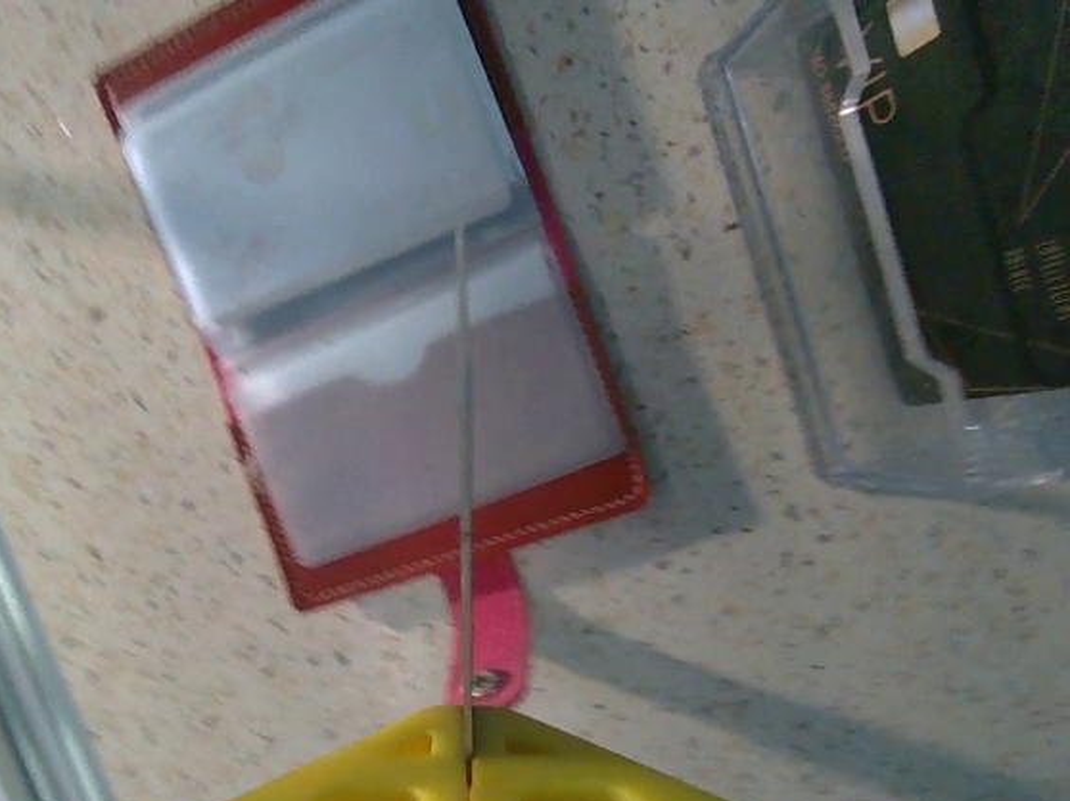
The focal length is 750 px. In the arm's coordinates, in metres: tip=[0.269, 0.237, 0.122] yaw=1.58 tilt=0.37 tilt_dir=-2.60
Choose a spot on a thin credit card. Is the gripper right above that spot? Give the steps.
Thin credit card: at (465, 480)
Where the gripper would land: (546, 546)
Gap right in the image ≈ -0.021 m
Gap up in the image ≈ 0.017 m
Image right, in the arm's axes = (cos(yaw), sin(yaw)) = (cos(1.58), sin(1.58)) = (-0.009, 1.000)
Image up, in the arm's axes = (-sin(yaw), cos(yaw)) = (-1.000, -0.009)
Move = gap right · image right + gap up · image up = -0.021 · (-0.009, 1.000) + 0.017 · (-1.000, -0.009) = (-0.017, -0.021) m
Target = tip + move = (0.269, 0.237) + (-0.017, -0.021) = (0.252, 0.216) m
Length of the move = √((-0.017)² + (-0.021)²) = 0.027 m
Lined up (within 0.02 m)? 0.027 ≥ 0.02, so no
